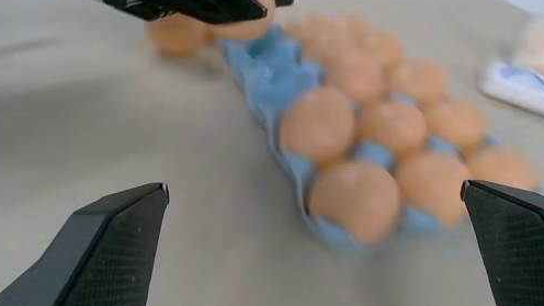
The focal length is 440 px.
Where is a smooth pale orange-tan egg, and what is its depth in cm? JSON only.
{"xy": [357, 195], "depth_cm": 20.2}
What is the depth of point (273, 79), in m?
0.305
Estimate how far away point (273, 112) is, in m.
0.251
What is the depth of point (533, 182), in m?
0.240
